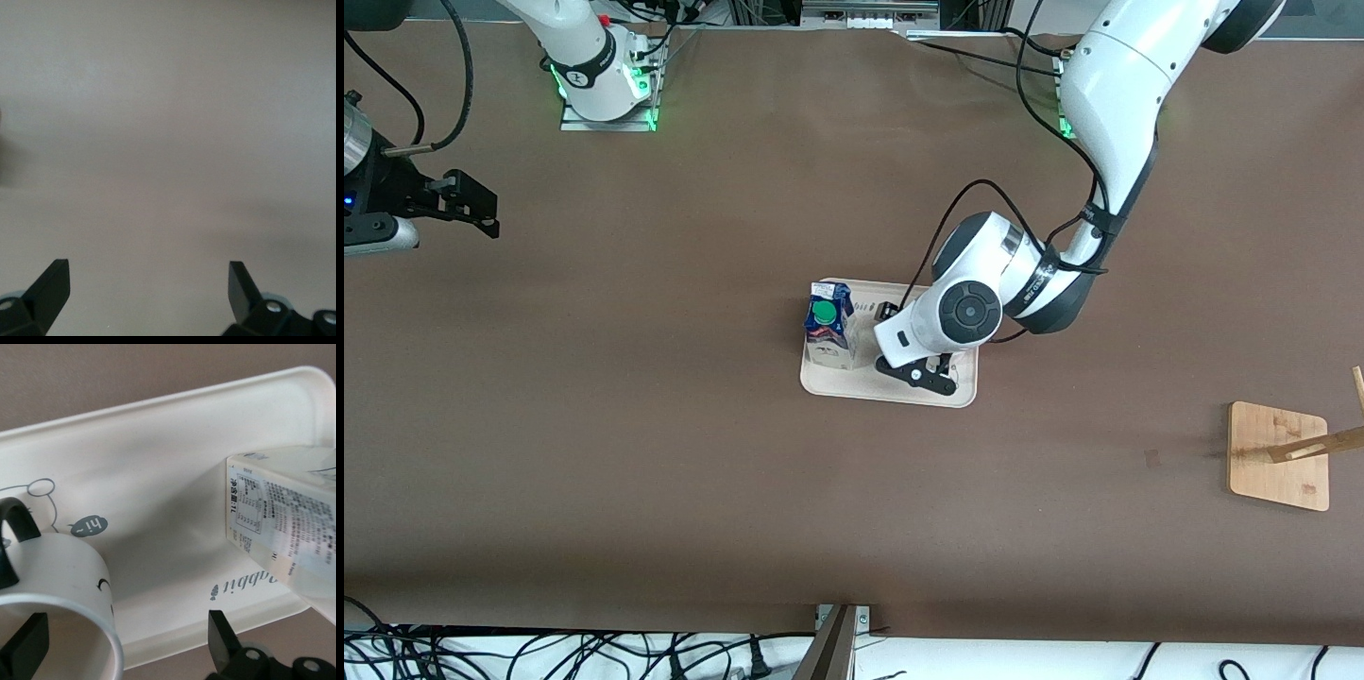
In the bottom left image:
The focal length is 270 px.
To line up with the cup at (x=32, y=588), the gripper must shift left.
